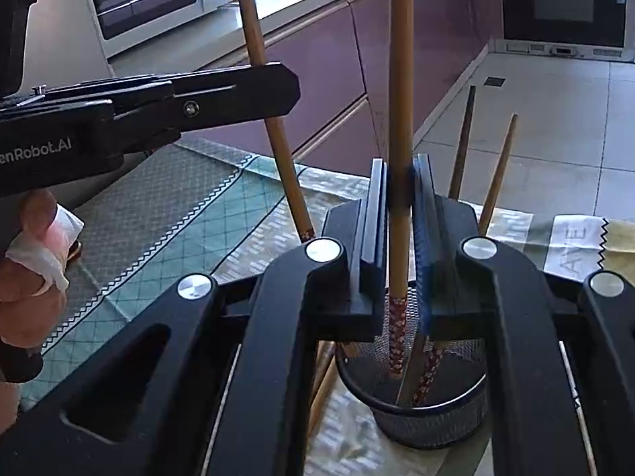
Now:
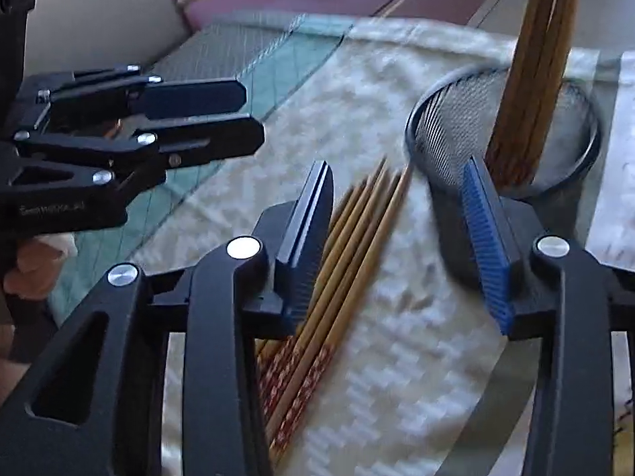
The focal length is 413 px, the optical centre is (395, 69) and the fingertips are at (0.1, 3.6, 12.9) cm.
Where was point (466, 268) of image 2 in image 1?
[392, 432]
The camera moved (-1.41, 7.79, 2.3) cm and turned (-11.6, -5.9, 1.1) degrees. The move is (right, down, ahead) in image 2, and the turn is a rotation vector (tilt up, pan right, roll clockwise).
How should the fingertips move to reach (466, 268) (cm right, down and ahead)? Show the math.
Same point in image 1: (392, 432)
Lens distortion: too large to triangulate
Depth: about 20.1 cm
Right of the camera: about 3.8 cm
Down from the camera: about 10.7 cm
From the fingertips = (right, down, depth) - fingertips = (3.8, 10.7, 20.1) - (0.1, 3.6, 12.9) = (3.7, 7.1, 7.2) cm
Between the fingers? no
